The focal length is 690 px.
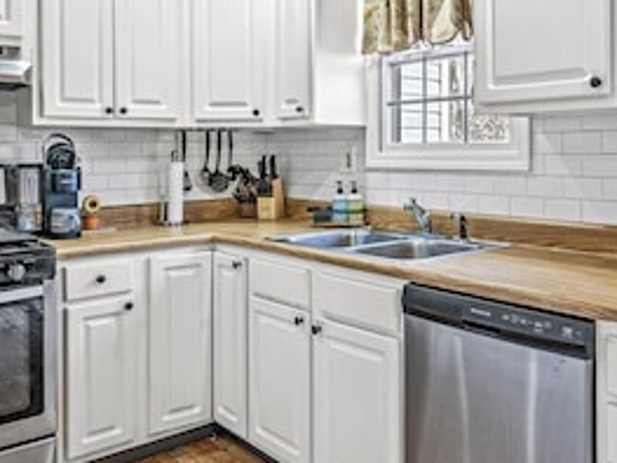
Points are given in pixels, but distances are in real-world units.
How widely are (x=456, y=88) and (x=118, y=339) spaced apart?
1792mm

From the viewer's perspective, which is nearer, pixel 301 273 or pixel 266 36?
pixel 301 273

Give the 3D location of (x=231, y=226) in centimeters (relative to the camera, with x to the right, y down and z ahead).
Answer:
(-36, -4, 358)

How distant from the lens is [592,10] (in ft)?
6.20

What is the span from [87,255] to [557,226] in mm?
1844

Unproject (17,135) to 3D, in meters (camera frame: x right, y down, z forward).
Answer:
(-1.31, -0.46, 3.40)

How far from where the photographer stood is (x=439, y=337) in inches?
81.3

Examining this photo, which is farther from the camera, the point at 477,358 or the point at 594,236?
the point at 594,236

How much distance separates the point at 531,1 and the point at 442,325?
1055mm

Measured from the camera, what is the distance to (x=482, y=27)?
225 centimetres

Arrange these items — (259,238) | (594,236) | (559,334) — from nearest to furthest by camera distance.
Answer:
(559,334), (594,236), (259,238)

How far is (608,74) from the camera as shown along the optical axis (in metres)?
1.89

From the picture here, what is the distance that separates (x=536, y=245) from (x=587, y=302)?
3.16ft

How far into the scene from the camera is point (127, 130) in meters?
3.68

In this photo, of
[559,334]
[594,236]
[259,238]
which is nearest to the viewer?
[559,334]

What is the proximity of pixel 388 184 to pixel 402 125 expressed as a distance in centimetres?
30

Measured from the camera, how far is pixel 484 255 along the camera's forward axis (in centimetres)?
243

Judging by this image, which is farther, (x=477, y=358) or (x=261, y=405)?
(x=261, y=405)

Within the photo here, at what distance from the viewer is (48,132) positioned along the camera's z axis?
3478 mm

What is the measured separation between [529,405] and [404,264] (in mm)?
600

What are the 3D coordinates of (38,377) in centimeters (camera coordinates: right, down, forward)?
(-98, 52, 285)

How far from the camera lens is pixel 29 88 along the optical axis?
10.5 ft

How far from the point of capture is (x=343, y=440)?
2538mm
